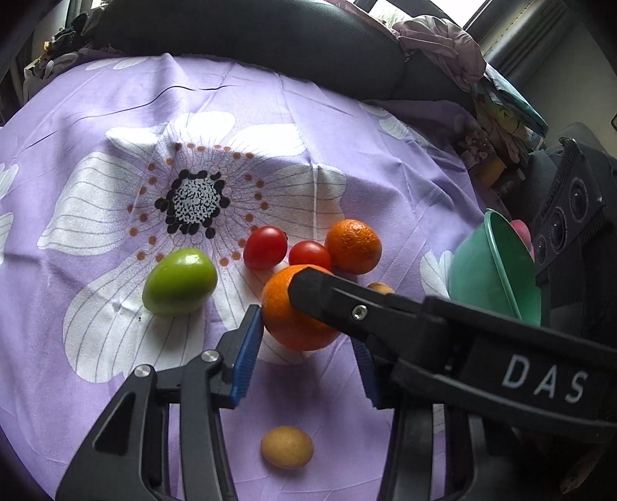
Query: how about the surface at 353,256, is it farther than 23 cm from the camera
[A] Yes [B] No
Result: [B] No
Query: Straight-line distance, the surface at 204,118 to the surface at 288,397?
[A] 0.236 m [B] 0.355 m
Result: [A] 0.236 m
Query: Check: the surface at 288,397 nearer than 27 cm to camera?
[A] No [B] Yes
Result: [B] Yes
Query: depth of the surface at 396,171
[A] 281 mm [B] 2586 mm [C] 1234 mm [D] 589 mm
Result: [A] 281 mm
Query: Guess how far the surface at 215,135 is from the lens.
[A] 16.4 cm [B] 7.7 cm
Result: [A] 16.4 cm
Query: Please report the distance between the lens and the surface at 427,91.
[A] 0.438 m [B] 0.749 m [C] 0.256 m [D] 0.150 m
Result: [A] 0.438 m
